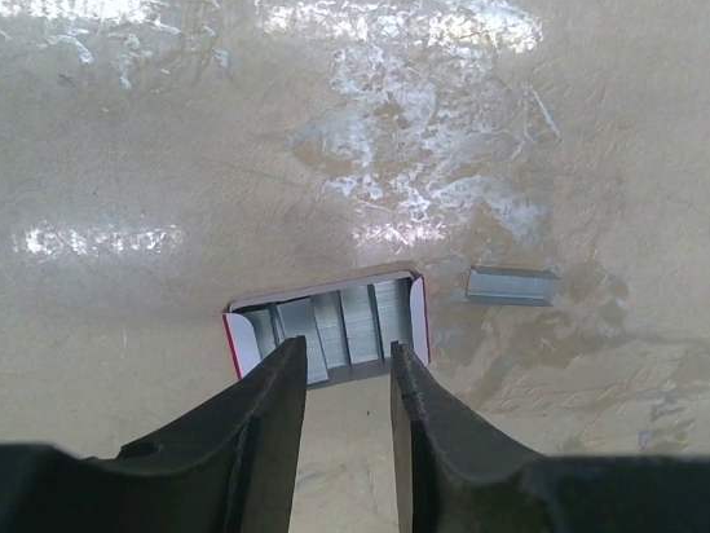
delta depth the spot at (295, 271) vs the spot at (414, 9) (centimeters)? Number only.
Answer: 2.5
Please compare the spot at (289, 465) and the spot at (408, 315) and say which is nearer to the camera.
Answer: spot at (289, 465)
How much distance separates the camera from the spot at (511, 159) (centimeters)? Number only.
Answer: 18.5
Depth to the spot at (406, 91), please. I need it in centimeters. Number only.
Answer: 17.1
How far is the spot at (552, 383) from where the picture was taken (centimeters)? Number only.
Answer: 22.5
